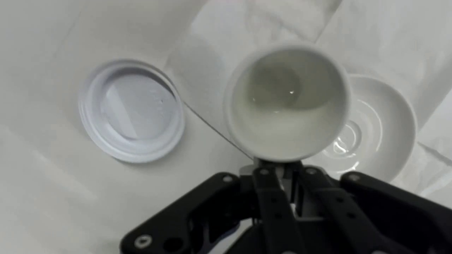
1. At a constant speed, which of the mug or the white plastic lid would the camera reach sooner if heading straight for it? Return JSON.
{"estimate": "the mug"}
2. Would moving the white plastic lid rightward in the camera view bring it horizontally closer to the mug? Return JSON.
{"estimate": "yes"}
3. If someone at the camera is told to take the rightmost of the two, which do they pick, the white plastic lid or the mug? Return JSON.
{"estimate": "the mug"}
